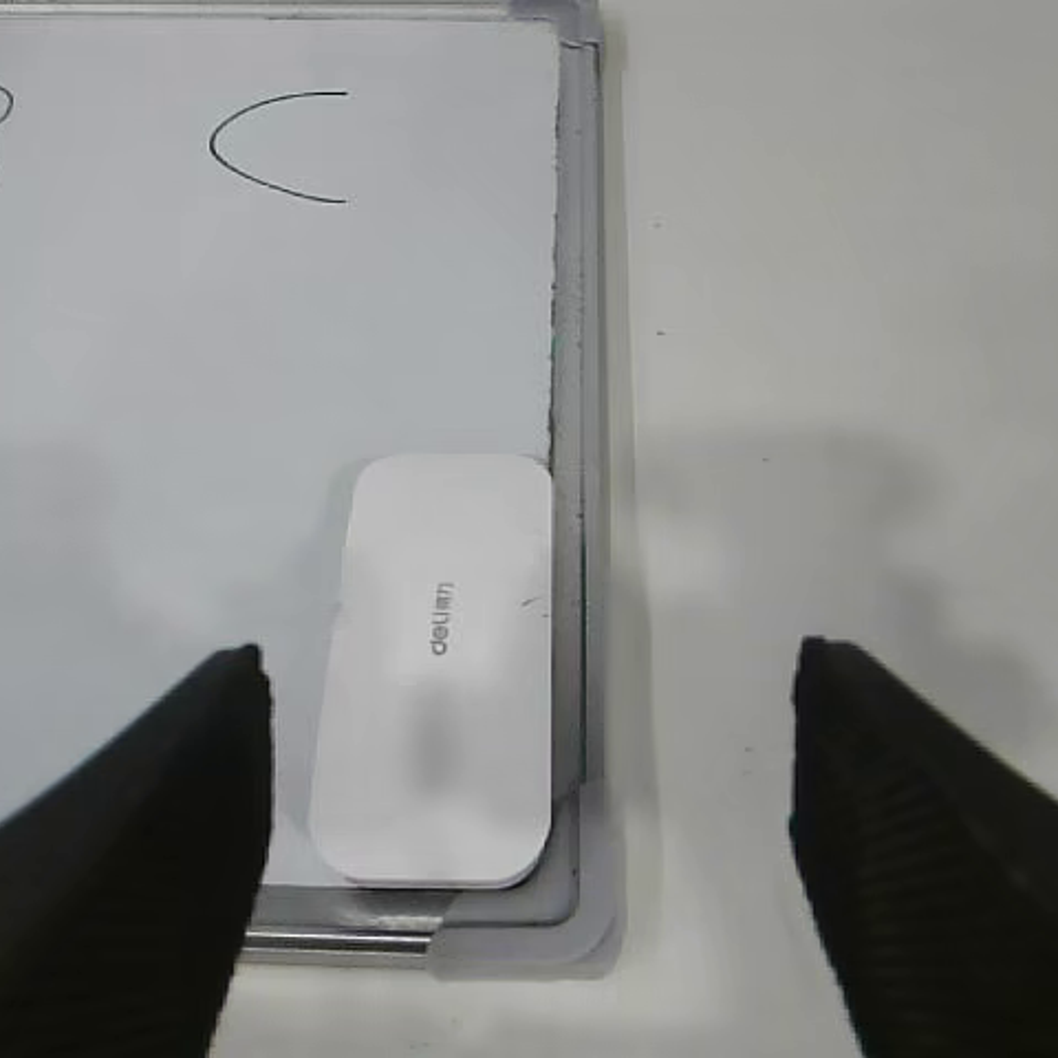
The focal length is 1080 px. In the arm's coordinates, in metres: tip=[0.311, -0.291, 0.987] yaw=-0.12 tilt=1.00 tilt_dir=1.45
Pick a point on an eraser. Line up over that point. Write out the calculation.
Eraser: at (439, 664)
Going straight down, the gripper lands at: (521, 989)
Gap right in the picture ≈ -0.021 m
Gap up in the picture ≈ 0.076 m
Picture right, in the arm's axes = (cos(yaw), sin(yaw)) = (cos(-0.12), sin(-0.12)) = (0.993, -0.120)
Picture up, in the arm's axes = (-sin(yaw), cos(yaw)) = (0.120, 0.993)
Move = gap right × picture right + gap up × picture up = -0.021 × (0.993, -0.120) + 0.076 × (0.120, 0.993) = (-0.012, 0.078) m
Goal = tip + move = (0.311, -0.291) + (-0.012, 0.078) = (0.299, -0.213) m
Distance to move = √((-0.012)² + 0.078²) = 0.079 m
Lined up before moving (within 0.02 m)? 0.079 ≥ 0.02, so no
